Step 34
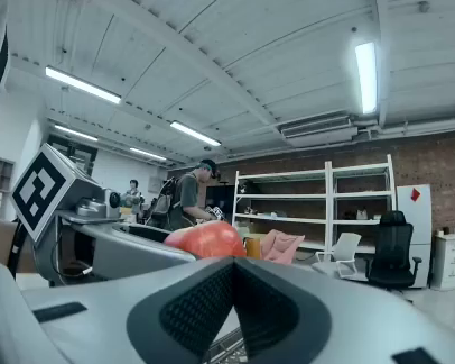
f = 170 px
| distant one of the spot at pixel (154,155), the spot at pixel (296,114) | spot at pixel (154,155) |
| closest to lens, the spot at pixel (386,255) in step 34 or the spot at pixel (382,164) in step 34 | spot at pixel (386,255) in step 34 |
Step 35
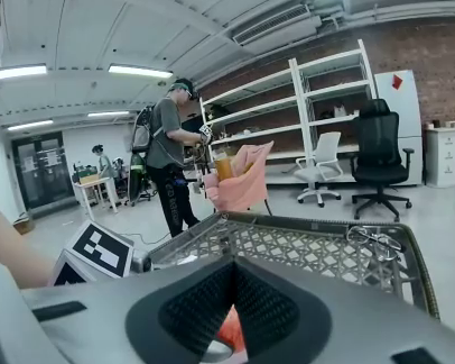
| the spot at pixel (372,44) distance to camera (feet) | 4 |
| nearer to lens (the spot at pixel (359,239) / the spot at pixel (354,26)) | spot at pixel (359,239) |
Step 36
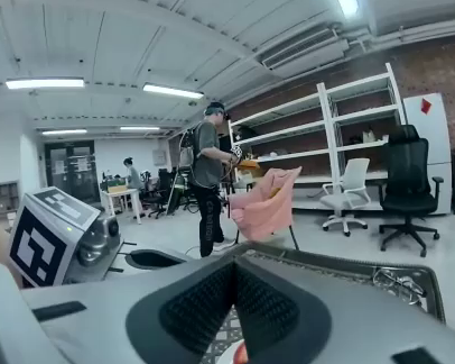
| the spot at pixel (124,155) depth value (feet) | 14 |
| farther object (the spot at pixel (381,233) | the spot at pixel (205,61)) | spot at pixel (205,61) |
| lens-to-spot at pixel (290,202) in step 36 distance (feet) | 5 |
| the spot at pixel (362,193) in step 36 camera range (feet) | 5 |
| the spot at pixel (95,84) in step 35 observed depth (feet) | 8 |
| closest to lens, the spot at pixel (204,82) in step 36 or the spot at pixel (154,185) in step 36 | spot at pixel (204,82) in step 36 |
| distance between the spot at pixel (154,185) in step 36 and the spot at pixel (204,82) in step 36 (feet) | 9 |
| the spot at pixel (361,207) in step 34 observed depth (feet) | 7 |
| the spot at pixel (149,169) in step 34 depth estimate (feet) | 16 |
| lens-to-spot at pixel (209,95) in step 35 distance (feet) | 11 |
